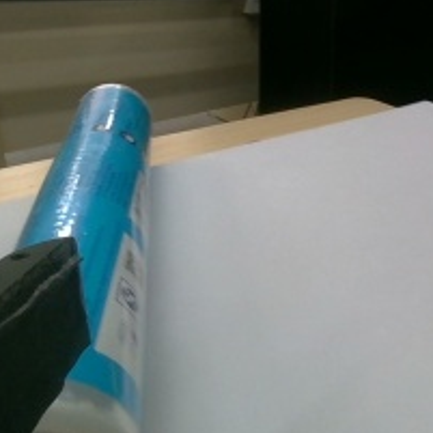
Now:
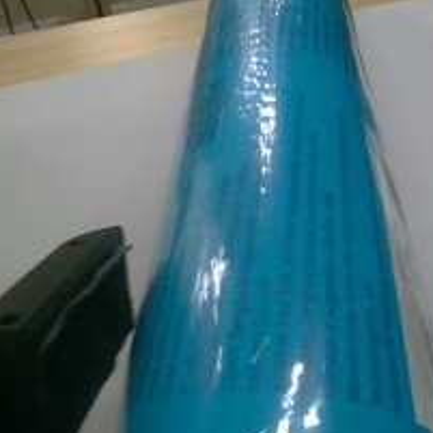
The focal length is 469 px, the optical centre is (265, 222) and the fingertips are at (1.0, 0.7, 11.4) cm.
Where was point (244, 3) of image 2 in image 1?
[67, 164]
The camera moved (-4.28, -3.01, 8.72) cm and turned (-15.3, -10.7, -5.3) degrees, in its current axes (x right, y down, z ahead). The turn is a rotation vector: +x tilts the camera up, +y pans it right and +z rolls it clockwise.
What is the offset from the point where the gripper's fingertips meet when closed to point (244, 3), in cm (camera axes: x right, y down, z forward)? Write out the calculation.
In image 1: (67, 164)
Lens distortion: small
With the camera's turn undone = (67, 164) rotated by (15.3, 10.7, 5.3) degrees = (165, 22)
Disparity in x = 165 - 244 = -79 px
Pixels from centre = 165 - 265 = -100 px
Depth = (focal length × move right - pixels from centre × move ahead) / disparity = (469 × (-4.28) - (-100) × 8.72) / (-79) = (-2007.32 - (-872)) / (-79) = -1135.32 / (-79) = 14.4 cm
Right of the camera = (x - centre x) × depth / focal length = (244 - 265) × 14.4 / 469 = -0.6 cm
Down from the camera = (y - centre y) × depth / focal length = (3 - 222) × 14.4 / 469 = -6.7 cm
Offset = (right, down, depth) - fingertips = (-0.6, -6.7, 14.4) - (1.0, 0.7, 11.4) = (-1.6, -7.4, 3.0) cm
If I closed now, would that point be between the fingertips? no
